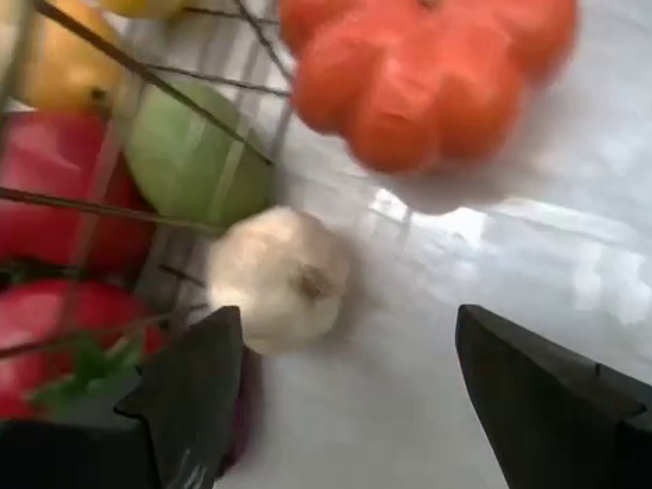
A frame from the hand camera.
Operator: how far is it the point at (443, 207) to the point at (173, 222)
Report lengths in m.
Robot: approx 0.098 metres
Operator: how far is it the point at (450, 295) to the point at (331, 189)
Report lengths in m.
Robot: approx 0.061 metres
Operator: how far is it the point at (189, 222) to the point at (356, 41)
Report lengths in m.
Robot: approx 0.088 metres
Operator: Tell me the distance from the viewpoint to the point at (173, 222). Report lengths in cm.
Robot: Estimated at 16.4 centimetres.
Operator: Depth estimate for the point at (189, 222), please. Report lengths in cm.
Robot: Close to 16.7 centimetres.
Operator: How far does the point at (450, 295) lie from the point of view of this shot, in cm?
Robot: I'd estimate 16.2 centimetres.
